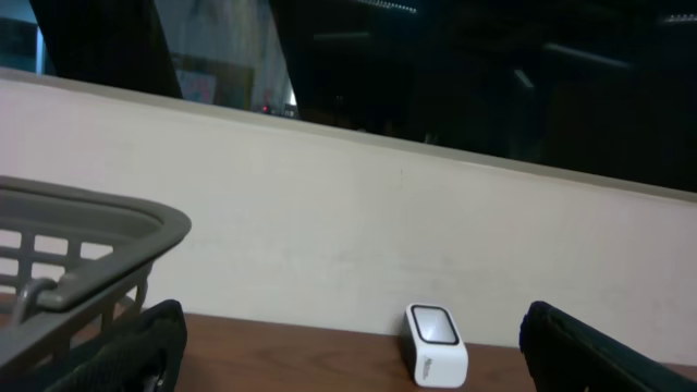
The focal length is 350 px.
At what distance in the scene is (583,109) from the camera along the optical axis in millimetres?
705

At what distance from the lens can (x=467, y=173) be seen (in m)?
0.657

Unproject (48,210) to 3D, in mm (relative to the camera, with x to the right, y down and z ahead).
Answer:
(-242, 11, 279)

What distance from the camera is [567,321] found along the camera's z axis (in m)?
0.078

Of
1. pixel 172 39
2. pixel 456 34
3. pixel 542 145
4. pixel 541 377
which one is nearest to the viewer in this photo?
pixel 541 377

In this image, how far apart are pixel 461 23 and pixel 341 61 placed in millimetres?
234

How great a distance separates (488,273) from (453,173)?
0.703 ft

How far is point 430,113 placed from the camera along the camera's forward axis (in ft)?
2.211

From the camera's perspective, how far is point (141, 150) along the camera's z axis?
0.585 m

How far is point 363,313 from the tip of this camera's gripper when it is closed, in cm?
60.9

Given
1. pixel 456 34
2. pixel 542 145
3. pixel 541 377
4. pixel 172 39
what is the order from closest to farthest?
pixel 541 377
pixel 172 39
pixel 456 34
pixel 542 145

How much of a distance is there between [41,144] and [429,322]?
0.705 metres

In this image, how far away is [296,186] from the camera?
62.3 centimetres

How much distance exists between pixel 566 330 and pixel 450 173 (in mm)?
597

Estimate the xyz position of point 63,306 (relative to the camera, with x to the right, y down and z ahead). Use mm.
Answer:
(-111, 42, 134)

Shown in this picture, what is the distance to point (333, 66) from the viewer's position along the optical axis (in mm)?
641

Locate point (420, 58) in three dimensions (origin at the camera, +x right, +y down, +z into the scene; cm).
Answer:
(12.8, -25.7, 65.4)

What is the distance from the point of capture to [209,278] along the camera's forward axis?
2.067ft

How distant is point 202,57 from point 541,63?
0.634 m

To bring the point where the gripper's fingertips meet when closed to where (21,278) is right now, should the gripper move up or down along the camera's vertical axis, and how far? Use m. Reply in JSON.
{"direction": "down", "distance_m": 0.032}

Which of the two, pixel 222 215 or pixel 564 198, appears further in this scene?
pixel 564 198

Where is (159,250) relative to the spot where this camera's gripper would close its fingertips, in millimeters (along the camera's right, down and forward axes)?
(-111, -2, 110)

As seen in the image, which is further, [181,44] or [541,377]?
[181,44]

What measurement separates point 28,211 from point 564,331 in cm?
36.5

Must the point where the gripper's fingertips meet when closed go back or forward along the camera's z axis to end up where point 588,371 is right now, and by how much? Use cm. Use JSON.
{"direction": "back", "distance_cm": 2.6}

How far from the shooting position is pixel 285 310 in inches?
25.81

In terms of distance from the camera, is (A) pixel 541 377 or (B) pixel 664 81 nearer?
(A) pixel 541 377
